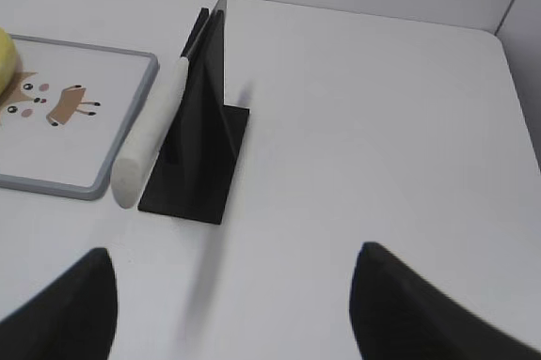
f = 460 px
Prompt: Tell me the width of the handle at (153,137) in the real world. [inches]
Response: 0.8 in

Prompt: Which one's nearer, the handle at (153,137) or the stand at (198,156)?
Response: the handle

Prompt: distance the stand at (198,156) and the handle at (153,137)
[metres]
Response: 0.139 m

